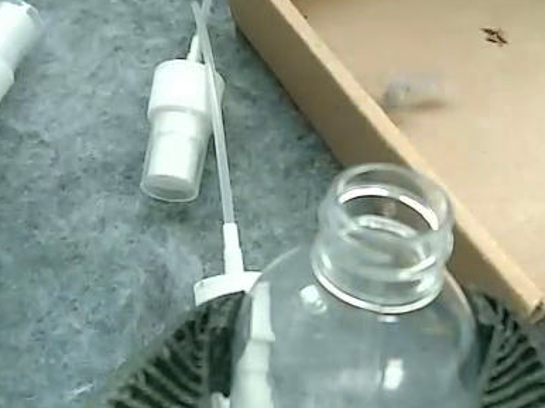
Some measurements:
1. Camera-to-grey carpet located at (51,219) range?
I'd estimate 21.0 cm.
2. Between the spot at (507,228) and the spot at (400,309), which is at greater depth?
My answer is the spot at (507,228).
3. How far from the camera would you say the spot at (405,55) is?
Somewhere near 23.6 cm.
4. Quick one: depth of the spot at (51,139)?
Maybe 22.5 cm.
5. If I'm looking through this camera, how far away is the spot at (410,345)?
It's roughly 10.0 cm from the lens.
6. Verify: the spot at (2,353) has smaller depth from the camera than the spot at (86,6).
yes
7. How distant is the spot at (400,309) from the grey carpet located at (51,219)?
It's about 14.2 cm.
